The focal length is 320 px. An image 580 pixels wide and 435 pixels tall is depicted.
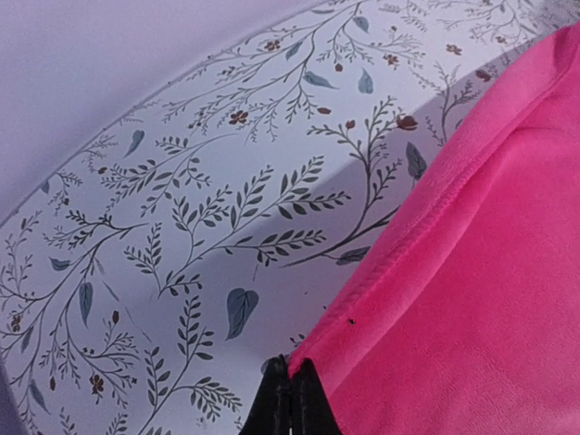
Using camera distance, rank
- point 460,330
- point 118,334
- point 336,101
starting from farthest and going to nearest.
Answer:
point 336,101, point 118,334, point 460,330

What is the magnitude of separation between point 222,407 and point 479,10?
1.488 feet

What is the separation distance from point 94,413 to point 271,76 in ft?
0.964

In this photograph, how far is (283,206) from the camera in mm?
201

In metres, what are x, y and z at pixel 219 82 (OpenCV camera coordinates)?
(-0.062, -0.118, 0.254)

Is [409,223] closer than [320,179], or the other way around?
[409,223]

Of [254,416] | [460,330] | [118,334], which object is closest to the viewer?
[254,416]

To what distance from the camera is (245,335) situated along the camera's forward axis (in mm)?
172

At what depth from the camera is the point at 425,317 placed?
15.8 centimetres

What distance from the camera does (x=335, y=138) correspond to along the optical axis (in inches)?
8.52

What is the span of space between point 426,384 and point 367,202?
0.115 meters

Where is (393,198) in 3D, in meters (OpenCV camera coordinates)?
(0.066, -0.012, 0.194)

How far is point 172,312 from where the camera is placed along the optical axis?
182 mm

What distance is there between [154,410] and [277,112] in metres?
0.226

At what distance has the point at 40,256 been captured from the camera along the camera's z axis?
210 millimetres

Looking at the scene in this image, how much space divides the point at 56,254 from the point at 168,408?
154mm

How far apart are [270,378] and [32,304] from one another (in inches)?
9.37

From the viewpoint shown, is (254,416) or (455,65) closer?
(254,416)

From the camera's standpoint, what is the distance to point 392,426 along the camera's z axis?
0.137m

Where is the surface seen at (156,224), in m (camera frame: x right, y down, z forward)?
(-0.093, 0.005, 0.207)

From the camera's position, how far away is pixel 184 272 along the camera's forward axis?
191mm

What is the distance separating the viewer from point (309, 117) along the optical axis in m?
0.227

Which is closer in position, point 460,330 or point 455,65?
point 460,330
